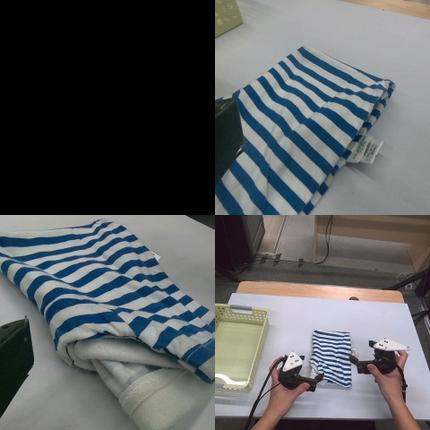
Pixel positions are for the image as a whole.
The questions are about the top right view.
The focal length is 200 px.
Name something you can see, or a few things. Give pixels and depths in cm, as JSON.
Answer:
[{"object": "small white label", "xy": [364, 149], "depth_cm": 17.1}]

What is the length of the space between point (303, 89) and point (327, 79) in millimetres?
33

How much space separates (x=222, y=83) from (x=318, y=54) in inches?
5.36

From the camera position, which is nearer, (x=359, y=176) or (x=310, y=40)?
(x=359, y=176)

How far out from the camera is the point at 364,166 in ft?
0.57

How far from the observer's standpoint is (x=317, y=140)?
0.567ft

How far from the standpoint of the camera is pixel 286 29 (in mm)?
346

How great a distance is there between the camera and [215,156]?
0.07m

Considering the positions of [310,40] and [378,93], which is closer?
[378,93]

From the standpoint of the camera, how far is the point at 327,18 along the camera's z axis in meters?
0.36

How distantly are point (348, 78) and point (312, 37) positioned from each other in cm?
13.6

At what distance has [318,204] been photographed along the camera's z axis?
15.7 centimetres

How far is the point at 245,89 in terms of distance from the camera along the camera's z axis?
21.1 cm

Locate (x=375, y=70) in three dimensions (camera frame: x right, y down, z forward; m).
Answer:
(0.070, -0.049, 0.255)

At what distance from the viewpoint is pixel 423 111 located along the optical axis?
206mm

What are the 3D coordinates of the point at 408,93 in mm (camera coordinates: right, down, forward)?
(100, -16, 224)

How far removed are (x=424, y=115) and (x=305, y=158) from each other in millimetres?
130

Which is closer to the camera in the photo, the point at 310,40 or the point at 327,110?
the point at 327,110
